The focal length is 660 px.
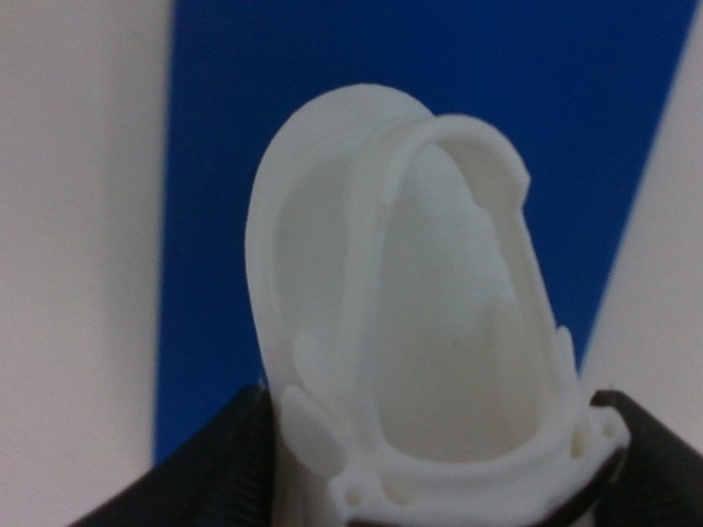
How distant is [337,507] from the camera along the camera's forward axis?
0.10 m

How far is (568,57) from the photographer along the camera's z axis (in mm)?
133

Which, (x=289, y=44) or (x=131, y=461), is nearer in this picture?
(x=289, y=44)

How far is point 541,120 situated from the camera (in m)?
0.14

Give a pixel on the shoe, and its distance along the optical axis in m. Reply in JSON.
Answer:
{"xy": [422, 293], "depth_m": 0.130}

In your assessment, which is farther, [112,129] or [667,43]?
[112,129]

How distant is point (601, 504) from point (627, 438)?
0.02 m

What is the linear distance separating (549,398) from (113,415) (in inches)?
4.39

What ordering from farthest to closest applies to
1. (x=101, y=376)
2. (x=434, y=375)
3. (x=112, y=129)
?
(x=101, y=376), (x=112, y=129), (x=434, y=375)

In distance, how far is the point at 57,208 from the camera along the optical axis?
0.520ft

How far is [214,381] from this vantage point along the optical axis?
172 mm

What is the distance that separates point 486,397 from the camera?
131mm

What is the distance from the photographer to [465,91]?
13.8 centimetres

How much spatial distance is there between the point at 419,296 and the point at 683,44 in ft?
0.24

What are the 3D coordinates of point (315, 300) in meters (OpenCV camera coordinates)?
(-0.007, 0.007, 0.132)

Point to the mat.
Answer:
[239,91]

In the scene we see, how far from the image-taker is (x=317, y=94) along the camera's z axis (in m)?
0.14

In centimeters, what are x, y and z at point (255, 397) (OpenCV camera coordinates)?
(-1.6, 2.2, 11.2)
